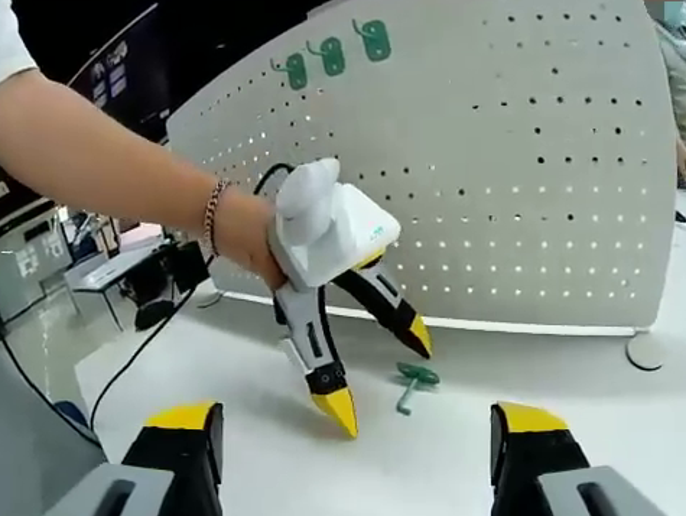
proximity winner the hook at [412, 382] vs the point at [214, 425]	the point at [214, 425]
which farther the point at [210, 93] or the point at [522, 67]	the point at [210, 93]
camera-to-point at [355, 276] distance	0.265 meters
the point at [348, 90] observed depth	0.281 meters
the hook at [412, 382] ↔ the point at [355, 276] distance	0.109 meters
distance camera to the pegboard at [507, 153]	0.227 meters
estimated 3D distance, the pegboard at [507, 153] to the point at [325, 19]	0.233 meters
